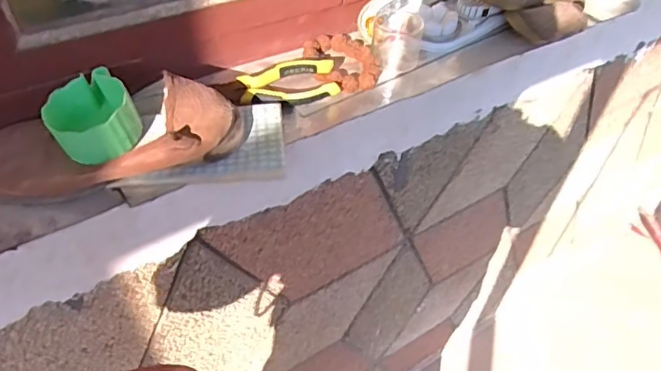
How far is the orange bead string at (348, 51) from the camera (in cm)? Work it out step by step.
Endpoints: (302, 57), (375, 57)
True span ≈ 8.6 cm
Span in pixels = 375 − 302 = 73 px
Focal length ≈ 540 px
Depth = focal length × true span / span in pixels = 540 × 8.6 / 73 = 63.6 cm
